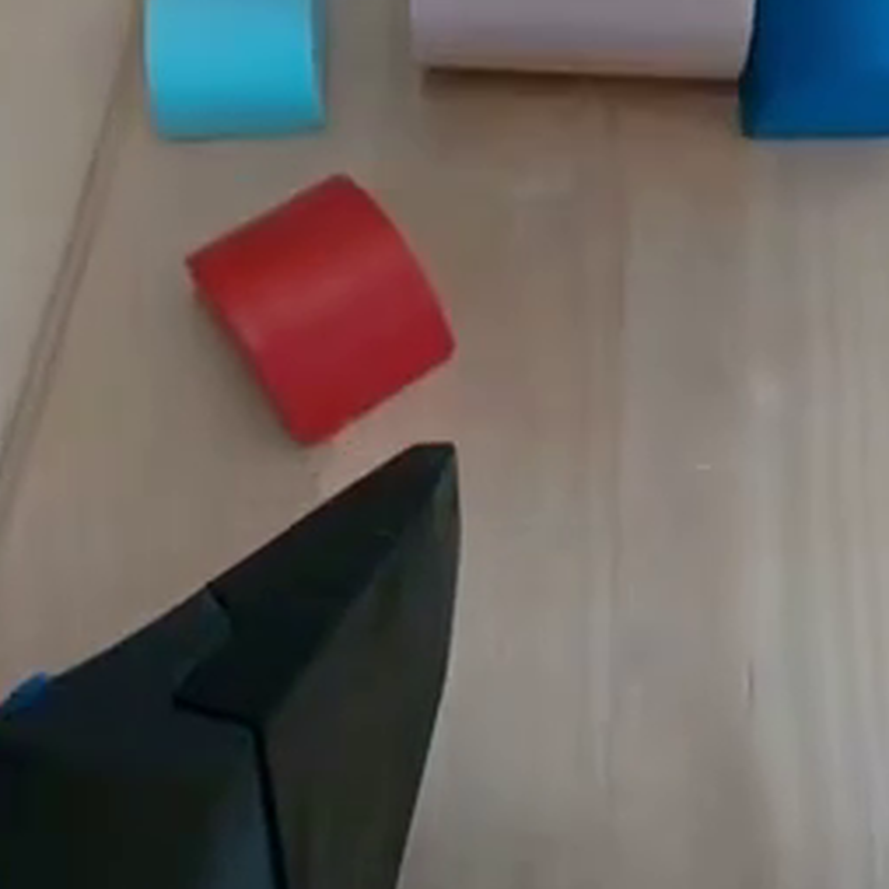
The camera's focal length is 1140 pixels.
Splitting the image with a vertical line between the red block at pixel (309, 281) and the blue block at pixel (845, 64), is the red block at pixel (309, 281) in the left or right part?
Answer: Left.
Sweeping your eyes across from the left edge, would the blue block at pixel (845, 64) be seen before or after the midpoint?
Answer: After.
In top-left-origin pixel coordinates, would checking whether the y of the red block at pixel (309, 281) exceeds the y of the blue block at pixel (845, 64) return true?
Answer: Yes.
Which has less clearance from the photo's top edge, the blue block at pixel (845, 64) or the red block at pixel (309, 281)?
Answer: The blue block.
